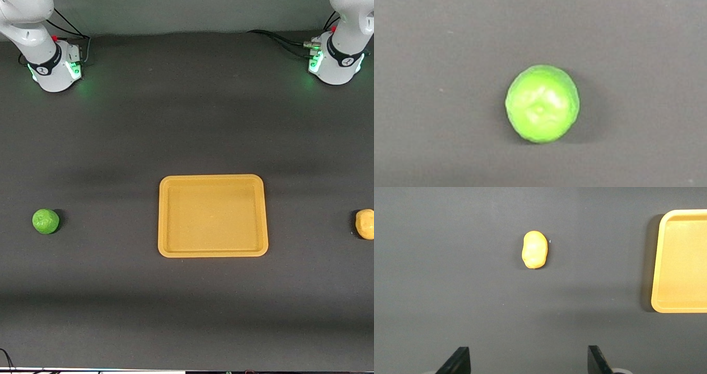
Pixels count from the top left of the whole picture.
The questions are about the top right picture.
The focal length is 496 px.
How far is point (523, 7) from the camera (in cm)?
52.1
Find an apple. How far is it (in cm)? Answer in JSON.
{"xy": [540, 104], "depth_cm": 45.3}
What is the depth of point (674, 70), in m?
0.528
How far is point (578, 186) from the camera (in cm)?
54.6
